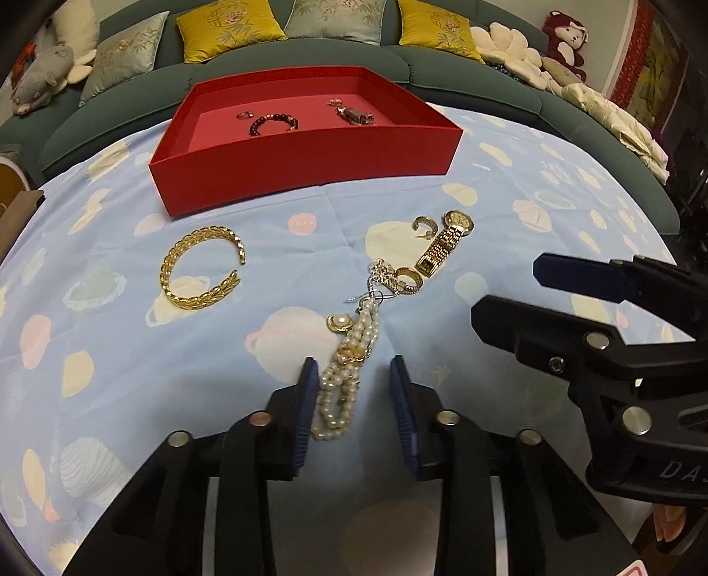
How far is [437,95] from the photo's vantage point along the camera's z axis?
768 mm

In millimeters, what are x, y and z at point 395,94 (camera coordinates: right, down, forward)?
(48, -224, 262)

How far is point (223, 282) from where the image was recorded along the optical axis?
141 millimetres

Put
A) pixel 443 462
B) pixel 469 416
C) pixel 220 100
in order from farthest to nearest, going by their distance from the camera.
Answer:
pixel 220 100, pixel 469 416, pixel 443 462

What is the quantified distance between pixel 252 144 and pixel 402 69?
872mm

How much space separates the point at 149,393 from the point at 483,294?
199 millimetres

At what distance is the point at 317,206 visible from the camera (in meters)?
0.188

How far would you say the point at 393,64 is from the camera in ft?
2.274

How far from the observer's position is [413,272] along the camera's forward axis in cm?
16.4

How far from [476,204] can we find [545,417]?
172 mm

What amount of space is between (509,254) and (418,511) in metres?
0.177

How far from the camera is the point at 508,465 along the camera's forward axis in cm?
6.1

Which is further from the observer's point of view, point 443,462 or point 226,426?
point 226,426

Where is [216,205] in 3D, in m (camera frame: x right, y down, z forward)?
(-0.102, -0.062, 0.183)

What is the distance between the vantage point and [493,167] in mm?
260

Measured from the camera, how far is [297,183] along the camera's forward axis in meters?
0.192

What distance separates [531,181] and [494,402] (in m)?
0.268

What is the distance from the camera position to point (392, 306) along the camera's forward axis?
0.150 metres

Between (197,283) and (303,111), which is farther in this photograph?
(303,111)

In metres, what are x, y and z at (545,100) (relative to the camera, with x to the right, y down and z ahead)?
(0.884, -0.882, 0.838)

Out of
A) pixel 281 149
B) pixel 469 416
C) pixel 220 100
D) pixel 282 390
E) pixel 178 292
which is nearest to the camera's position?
pixel 282 390

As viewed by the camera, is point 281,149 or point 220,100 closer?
point 281,149

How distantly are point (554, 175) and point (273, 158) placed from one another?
1.194ft
